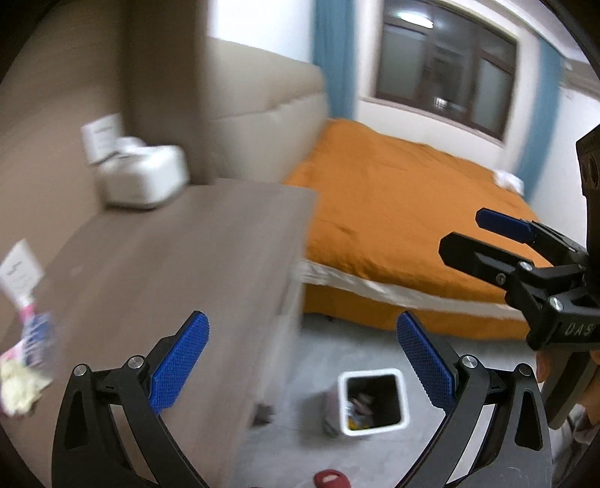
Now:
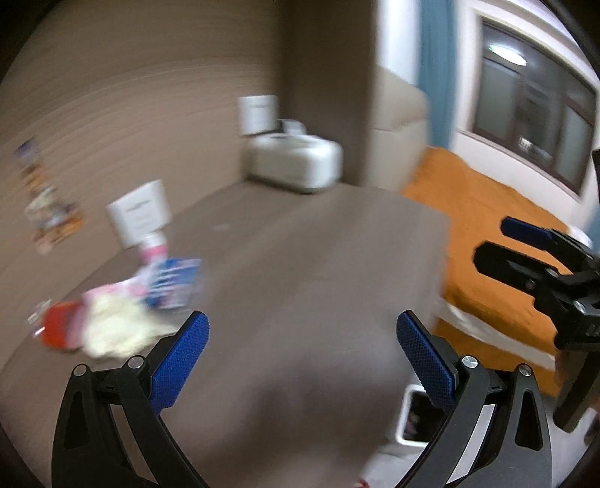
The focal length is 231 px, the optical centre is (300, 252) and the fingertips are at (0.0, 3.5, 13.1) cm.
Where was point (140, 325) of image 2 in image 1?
[27, 382]
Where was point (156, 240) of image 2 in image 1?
[29, 298]
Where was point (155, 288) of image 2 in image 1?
[26, 348]
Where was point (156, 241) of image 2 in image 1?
[28, 301]
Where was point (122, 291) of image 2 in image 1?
[14, 354]
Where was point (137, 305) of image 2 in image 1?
[21, 365]
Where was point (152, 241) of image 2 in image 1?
[26, 301]
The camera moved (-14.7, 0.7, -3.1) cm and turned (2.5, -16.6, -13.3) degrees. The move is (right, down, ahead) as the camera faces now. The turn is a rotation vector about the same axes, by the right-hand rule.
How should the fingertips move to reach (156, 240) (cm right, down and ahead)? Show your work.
Match in image 1: (29, 298)
Lens distortion: too large to triangulate
Depth by eye ≈ 27.4 cm
Right of the camera ≈ -19.8 cm
Down from the camera ≈ -1.6 cm
From the fingertips = (right, down, depth) - fingertips = (-19.8, -1.6, 27.4) - (0.0, 3.5, 13.1) = (-19.8, -5.1, 14.3) cm
Between the fingers? no
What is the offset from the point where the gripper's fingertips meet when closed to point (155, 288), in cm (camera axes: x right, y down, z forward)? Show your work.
Match in image 1: (26, 348)
Lens distortion: too large to triangulate
Depth by eye ≈ 21.4 cm
Right of the camera ≈ -15.8 cm
Down from the camera ≈ 4.0 cm
From the fingertips = (right, down, depth) - fingertips = (-15.8, 4.0, 21.4) - (0.0, 3.5, 13.1) = (-15.8, 0.5, 8.3) cm
Between the fingers? no
